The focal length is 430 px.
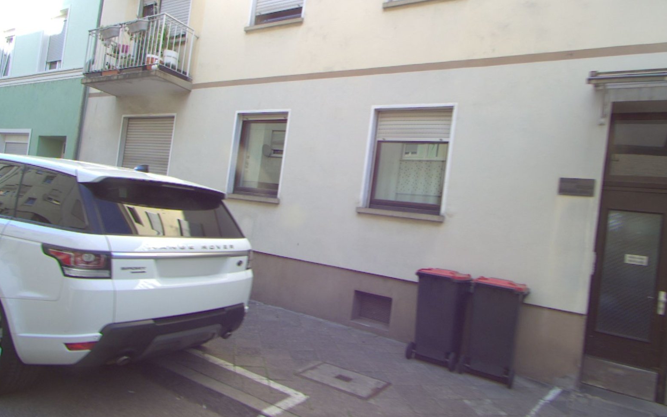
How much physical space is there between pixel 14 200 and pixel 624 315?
6.04 meters

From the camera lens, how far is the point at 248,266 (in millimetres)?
3905

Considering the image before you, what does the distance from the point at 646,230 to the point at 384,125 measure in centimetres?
348

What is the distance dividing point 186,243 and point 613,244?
4650 mm

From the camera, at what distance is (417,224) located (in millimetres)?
5730

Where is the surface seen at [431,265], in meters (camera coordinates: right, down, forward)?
(1.29, 0.72, 5.58)

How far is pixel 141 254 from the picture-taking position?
298 centimetres

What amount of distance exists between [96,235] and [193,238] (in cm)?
69

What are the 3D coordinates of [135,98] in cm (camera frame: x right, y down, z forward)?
(-437, -231, 954)

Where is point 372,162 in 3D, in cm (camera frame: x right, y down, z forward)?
(57, -65, 629)

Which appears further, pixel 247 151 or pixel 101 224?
pixel 247 151

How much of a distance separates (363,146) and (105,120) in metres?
6.93

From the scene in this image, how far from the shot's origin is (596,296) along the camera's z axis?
4898 mm

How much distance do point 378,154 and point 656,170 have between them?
624cm

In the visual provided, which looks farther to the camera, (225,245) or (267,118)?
(267,118)

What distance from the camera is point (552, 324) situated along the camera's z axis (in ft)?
15.6

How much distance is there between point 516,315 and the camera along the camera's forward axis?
172 inches

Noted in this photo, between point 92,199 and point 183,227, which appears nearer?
point 92,199

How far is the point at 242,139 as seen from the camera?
7.85 metres

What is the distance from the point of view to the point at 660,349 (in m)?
4.52

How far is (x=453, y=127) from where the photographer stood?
221 inches

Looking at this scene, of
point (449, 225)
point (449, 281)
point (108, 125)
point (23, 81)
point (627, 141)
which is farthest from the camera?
point (23, 81)

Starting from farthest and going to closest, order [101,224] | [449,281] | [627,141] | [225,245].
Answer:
[627,141] → [449,281] → [225,245] → [101,224]
